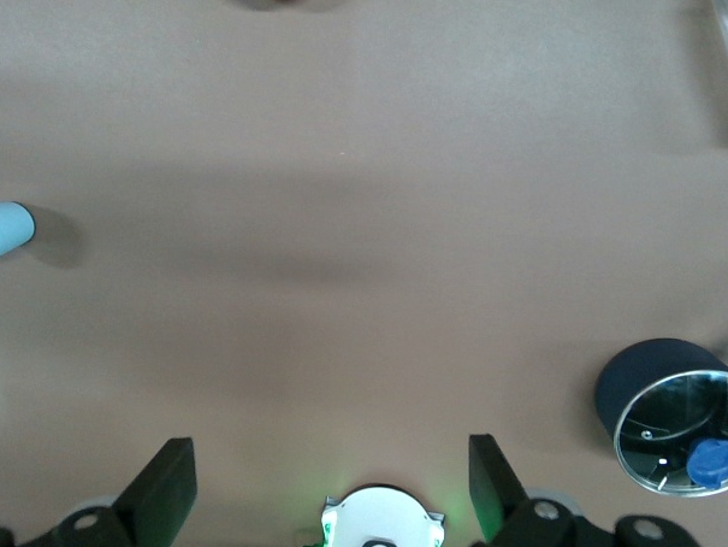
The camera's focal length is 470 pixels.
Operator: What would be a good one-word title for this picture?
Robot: Gripper
Operator: Point column 36, row 476 or point column 256, row 127, farther from camera?
Robot: point column 36, row 476
Operator: The lidded black pot at column 674, row 428 — depth?
Robot: about 23 inches
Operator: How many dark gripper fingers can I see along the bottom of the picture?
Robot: There are two dark gripper fingers.
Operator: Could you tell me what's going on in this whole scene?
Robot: A robot gripper is held over a mostly bare, greyish-beige surface, with its fingers and a white rounded part showing at the bottom. A dark round container with a clear, metal-rimmed top and something blue on it sits at the right, and the end of a light blue object pokes in from the left. Parts of other things are just visible at the top and the upper right edge.
